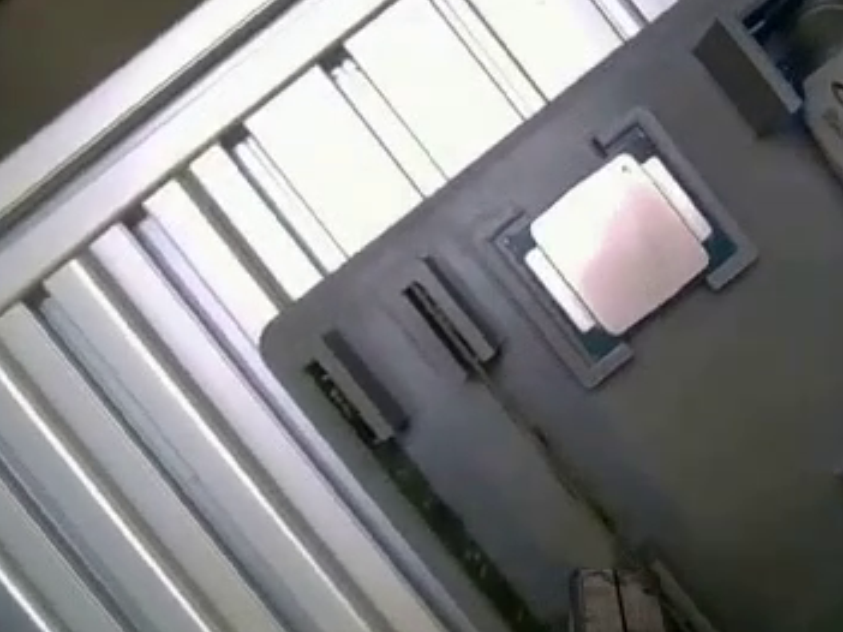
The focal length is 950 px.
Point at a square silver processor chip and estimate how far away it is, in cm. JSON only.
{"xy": [623, 243], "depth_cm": 27.4}
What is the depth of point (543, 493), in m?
0.288
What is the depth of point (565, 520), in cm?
28.8
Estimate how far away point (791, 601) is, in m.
0.290
